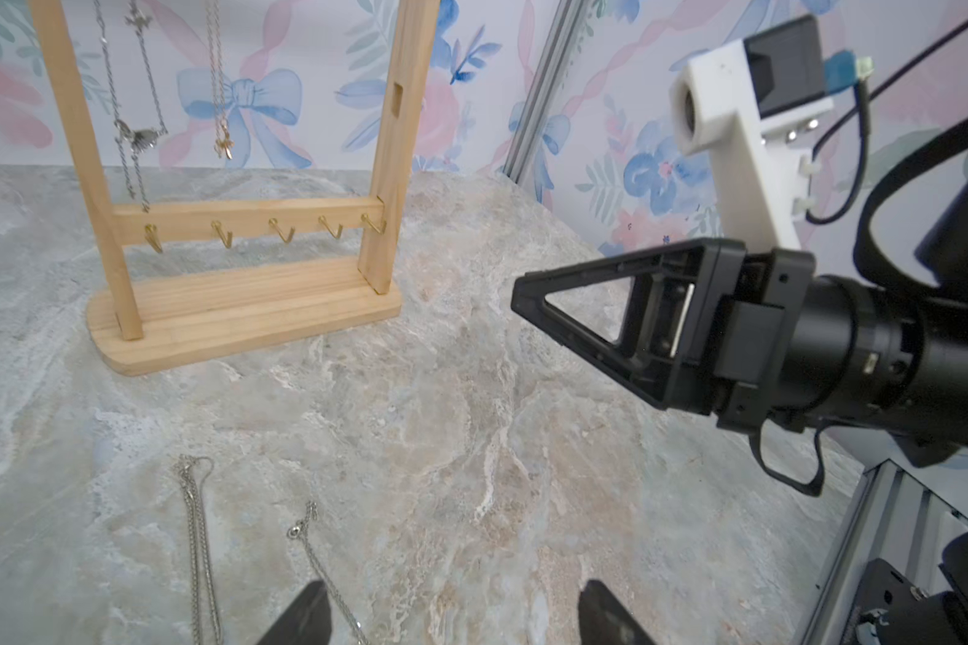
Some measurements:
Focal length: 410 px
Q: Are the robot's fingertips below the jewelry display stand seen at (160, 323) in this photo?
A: yes
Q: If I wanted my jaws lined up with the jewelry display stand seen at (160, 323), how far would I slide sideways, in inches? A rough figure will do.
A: 9 in left
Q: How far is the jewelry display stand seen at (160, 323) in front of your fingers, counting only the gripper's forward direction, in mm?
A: roughly 232 mm
